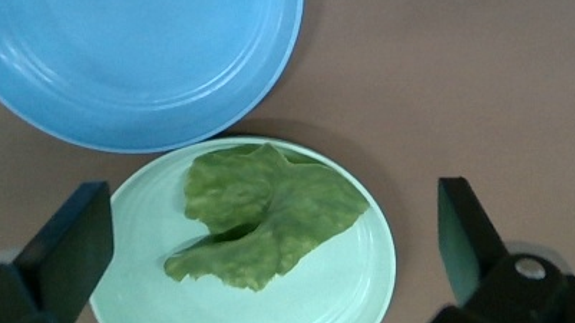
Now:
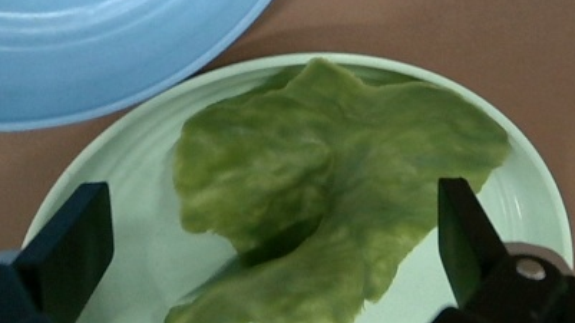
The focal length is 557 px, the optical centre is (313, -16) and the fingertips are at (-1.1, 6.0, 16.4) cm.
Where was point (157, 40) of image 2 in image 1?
[191, 115]
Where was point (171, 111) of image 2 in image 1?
[190, 153]
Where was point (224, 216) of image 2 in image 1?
[207, 212]
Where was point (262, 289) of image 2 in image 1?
[220, 256]
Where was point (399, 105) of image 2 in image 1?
[310, 171]
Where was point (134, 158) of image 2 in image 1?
[164, 173]
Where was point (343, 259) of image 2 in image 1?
[267, 248]
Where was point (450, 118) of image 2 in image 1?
[338, 182]
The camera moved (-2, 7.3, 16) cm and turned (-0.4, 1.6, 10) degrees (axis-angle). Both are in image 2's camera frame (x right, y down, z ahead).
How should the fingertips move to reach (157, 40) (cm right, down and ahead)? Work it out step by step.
Match in image 1: (191, 115)
Lens distortion: small
Without the rotation = (191, 115) rotated by (0.4, -1.6, -10) degrees = (199, 132)
Disparity in y = 132 - 40 = 92 px
Pixels from centre = 132 - (-16) = 148 px
Depth = (focal length × move down - pixels from centre × move ahead) / disparity = (557 × 7.3 - 148 × 16) / 92 = (4066.1 - 2368) / 92 = 1698.1 / 92 = 18.5 cm
Right of the camera = (x - centre x) × depth / focal length = (157 - 313) × 18.5 / 557 = -5.2 cm
Down from the camera = (y - centre y) × depth / focal length = (40 - (-16)) × 18.5 / 557 = 1.9 cm
From the fingertips = (right, down, depth) - fingertips = (-5.2, 1.9, 18.5) - (-1.1, 6.0, 16.4) = (-4.1, -4.1, 2.1) cm
Between the fingers? no
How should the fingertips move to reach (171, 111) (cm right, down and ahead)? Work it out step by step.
Match in image 1: (190, 153)
Lens distortion: small
Without the rotation = (190, 153) rotated by (0.4, -1.6, -10) degrees = (205, 170)
Disparity in y = 170 - 111 = 59 px
Pixels from centre = 170 - (-16) = 186 px
Depth = (focal length × move down - pixels from centre × move ahead) / disparity = (557 × 7.3 - 186 × 16) / 59 = (4066.1 - 2976) / 59 = 1090.1 / 59 = 18.5 cm
Right of the camera = (x - centre x) × depth / focal length = (171 - 313) × 18.5 / 557 = -4.7 cm
Down from the camera = (y - centre y) × depth / focal length = (111 - (-16)) × 18.5 / 557 = 4.2 cm
From the fingertips = (right, down, depth) - fingertips = (-4.7, 4.2, 18.5) - (-1.1, 6.0, 16.4) = (-3.6, -1.8, 2.1) cm
Between the fingers? no
